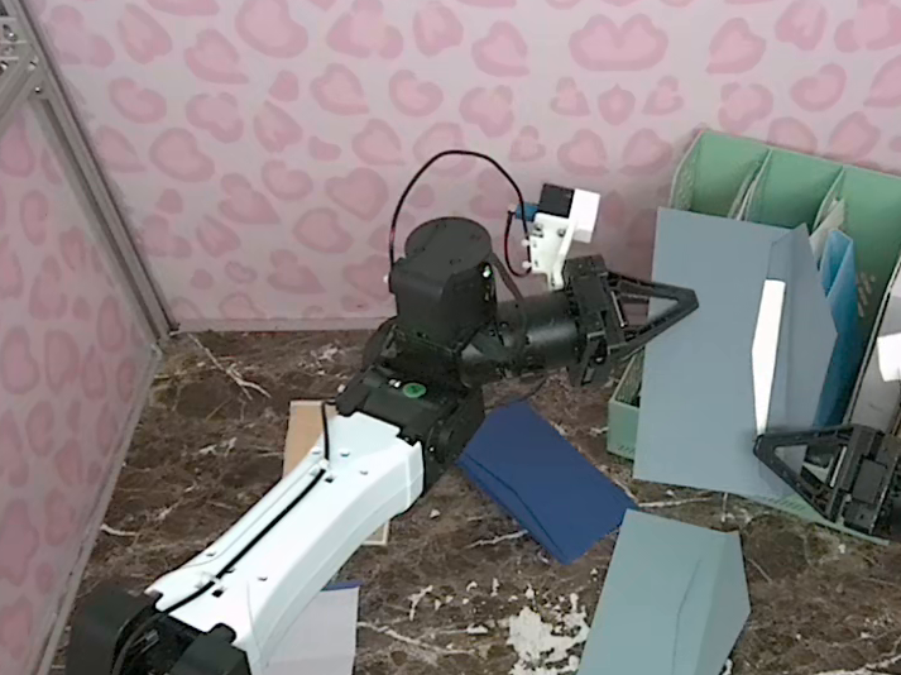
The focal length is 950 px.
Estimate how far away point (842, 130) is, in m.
1.068
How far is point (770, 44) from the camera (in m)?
0.994
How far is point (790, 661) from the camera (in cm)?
93.7
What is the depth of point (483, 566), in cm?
101.0
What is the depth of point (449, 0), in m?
0.957
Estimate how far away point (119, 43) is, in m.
0.980
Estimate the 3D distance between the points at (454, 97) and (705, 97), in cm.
27.6
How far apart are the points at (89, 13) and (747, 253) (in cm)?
71.2
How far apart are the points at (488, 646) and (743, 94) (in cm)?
64.9
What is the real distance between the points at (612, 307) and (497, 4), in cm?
44.0
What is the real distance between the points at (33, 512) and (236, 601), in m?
0.654
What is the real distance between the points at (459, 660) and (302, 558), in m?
0.458
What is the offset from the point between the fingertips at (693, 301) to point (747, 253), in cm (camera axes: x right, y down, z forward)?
4.5, -3.9, 1.8
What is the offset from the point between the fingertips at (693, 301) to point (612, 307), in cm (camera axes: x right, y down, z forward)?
-6.3, 0.8, -3.3
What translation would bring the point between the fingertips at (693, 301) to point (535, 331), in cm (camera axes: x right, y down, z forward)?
-11.9, 2.7, -4.8
